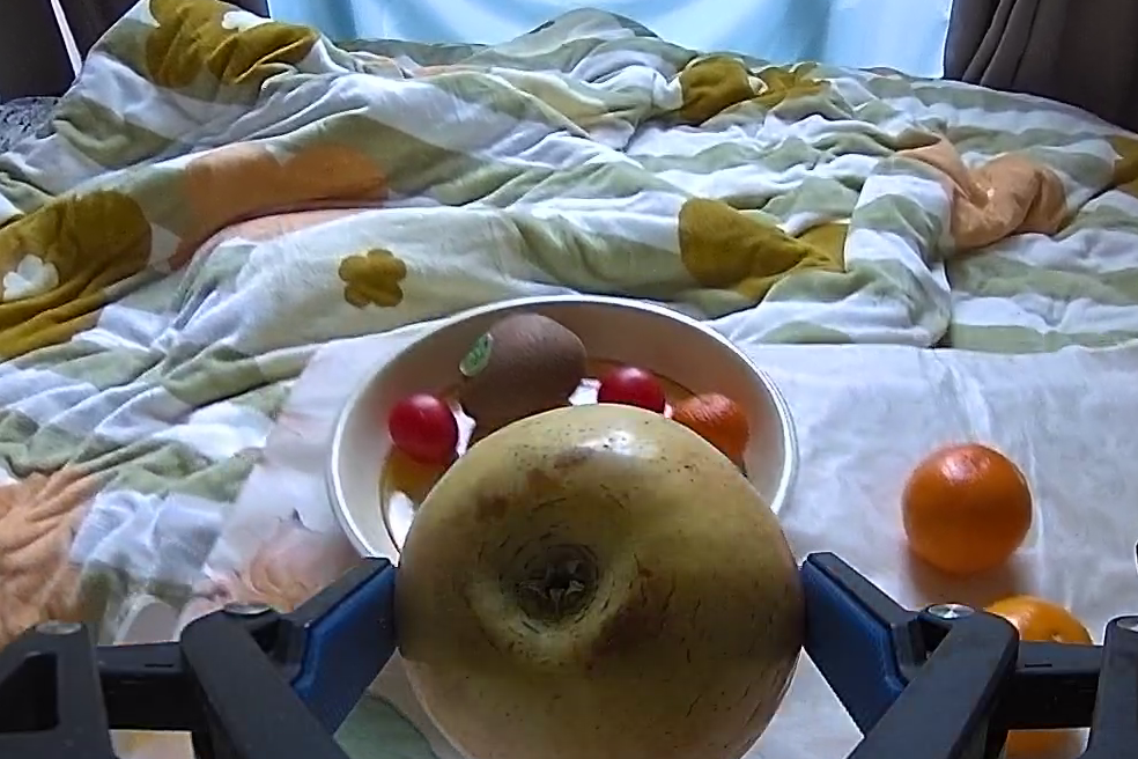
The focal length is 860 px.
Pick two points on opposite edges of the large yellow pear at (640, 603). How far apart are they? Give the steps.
True span ≈ 5.9 cm
Endpoints: (397, 611), (801, 598)
Apparent span = √((801 - 397)² + (611 - 598)²) = 404 px
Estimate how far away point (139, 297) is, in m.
0.821
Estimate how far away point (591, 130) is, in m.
1.061
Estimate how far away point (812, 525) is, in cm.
35.1
